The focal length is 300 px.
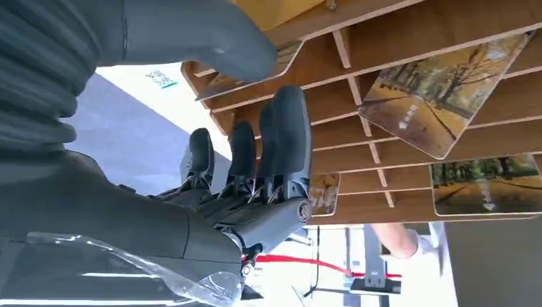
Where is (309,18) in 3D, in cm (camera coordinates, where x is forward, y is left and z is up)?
(16.0, -2.1, 7.2)

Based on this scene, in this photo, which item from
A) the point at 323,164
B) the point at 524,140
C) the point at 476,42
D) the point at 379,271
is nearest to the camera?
the point at 476,42

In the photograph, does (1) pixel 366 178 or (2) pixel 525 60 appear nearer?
(2) pixel 525 60

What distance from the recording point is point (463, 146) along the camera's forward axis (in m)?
0.185

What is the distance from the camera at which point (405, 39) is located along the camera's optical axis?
0.505ft

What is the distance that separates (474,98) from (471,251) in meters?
0.218

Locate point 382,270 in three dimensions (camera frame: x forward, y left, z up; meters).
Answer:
(3.019, -1.129, -1.190)

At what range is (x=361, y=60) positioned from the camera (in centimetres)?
16.2

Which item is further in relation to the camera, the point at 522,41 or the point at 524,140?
the point at 524,140

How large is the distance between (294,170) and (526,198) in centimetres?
12.8

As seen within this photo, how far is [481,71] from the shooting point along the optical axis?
0.146 metres

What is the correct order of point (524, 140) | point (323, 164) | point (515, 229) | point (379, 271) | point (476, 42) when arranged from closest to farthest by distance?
point (476, 42), point (524, 140), point (323, 164), point (515, 229), point (379, 271)

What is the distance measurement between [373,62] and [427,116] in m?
0.040

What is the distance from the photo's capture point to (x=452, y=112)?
0.493ft

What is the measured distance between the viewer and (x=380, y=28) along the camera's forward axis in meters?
0.164

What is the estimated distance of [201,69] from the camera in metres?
0.193

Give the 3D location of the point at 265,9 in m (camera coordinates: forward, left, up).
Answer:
(0.173, 0.003, 0.083)

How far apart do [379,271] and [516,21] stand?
3319mm

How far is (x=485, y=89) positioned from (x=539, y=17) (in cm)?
3.4

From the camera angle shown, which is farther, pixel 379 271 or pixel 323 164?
pixel 379 271

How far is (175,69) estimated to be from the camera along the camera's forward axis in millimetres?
279

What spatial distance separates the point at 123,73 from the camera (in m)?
0.287

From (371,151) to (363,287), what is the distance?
3315mm
